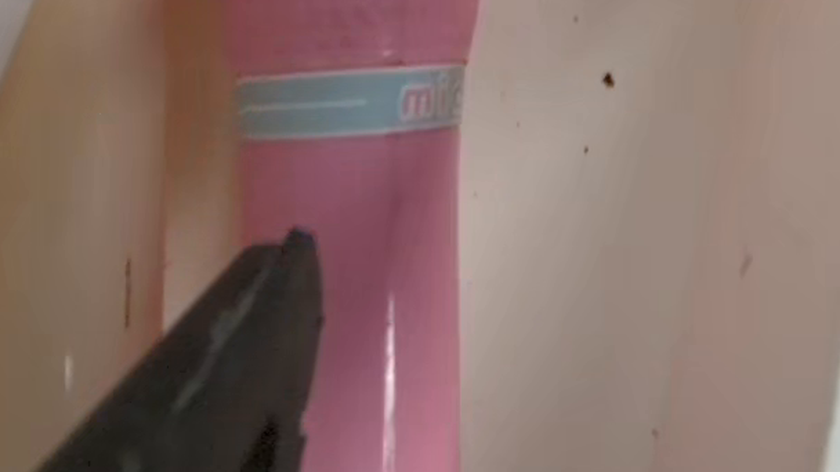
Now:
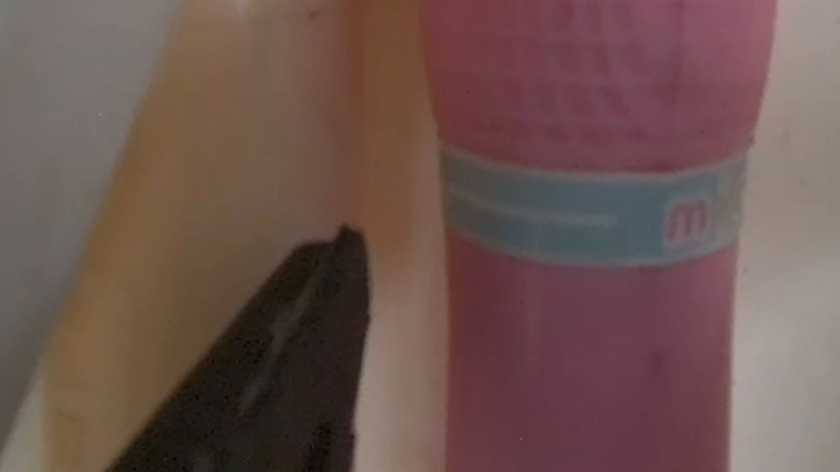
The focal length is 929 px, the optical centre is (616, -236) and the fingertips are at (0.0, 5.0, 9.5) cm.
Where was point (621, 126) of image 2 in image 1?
[368, 35]
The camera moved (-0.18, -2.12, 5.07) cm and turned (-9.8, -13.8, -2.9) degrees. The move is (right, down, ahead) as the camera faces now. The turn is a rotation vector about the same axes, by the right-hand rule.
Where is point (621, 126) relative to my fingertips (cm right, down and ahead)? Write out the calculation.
In image 1: (368, 35)
Lens distortion: small
Corrected for the turn = (368, 35) rotated by (9.8, 13.8, 2.9) degrees = (593, -144)
Shift in y = -144 - 126 = -270 px
Pixels from centre = -144 - (-236) = 92 px
Depth = (focal length * move down - pixels from centre * move ahead) / shift = (929 * (-2.12) - 92 * 5.07) / (-270) = (-1969.48 - 466.44) / (-270) = -2435.92 / (-270) = 9.0 cm
Right of the camera: about 0.1 cm
Down from the camera: about 3.3 cm
Offset = (right, down, depth) - fingertips = (0.1, 3.3, 9.0) - (0.0, 5.0, 9.5) = (0.1, -1.7, -0.5) cm
Is that point where the fingertips would close? maybe
